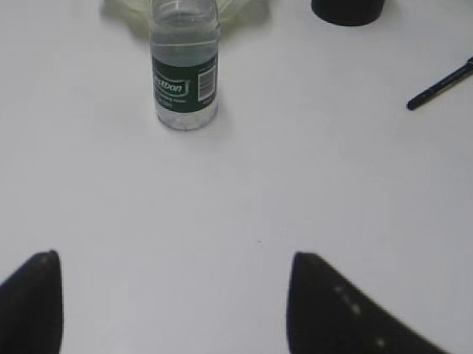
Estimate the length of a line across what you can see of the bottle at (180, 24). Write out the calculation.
Physical span: about 5.6 cm
Opposite edges: (149, 24), (219, 24)
Span in pixels = 219 - 149 = 70 px
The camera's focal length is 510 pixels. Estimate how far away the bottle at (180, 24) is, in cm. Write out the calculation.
Depth = focal length * physical span / span in pixels = 510 * 5.6 / 70 = 40.8 cm
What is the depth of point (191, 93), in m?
0.442
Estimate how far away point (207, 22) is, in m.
0.402
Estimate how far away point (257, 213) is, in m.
0.417
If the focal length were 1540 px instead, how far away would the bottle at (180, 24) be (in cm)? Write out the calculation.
Depth = focal length * physical span / span in pixels = 1540 * 5.6 / 70 = 123.2 cm
